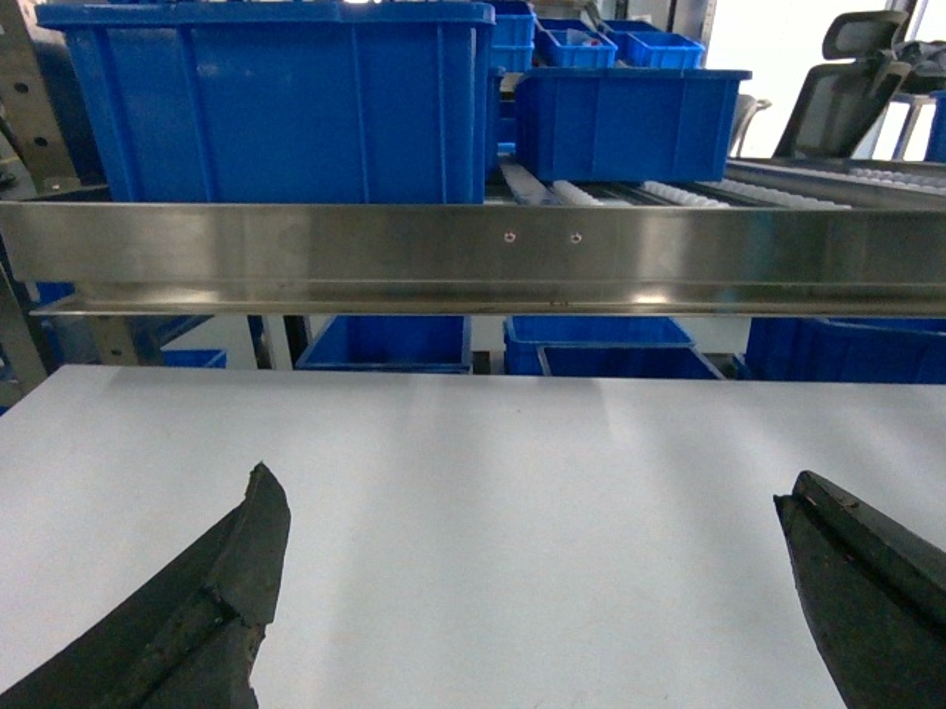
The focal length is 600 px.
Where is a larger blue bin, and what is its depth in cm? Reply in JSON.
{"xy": [281, 104], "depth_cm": 47.9}
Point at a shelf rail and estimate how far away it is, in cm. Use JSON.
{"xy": [444, 251], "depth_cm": 51.7}
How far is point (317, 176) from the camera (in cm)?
50.4
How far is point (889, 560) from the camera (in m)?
0.078
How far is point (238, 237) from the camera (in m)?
0.507
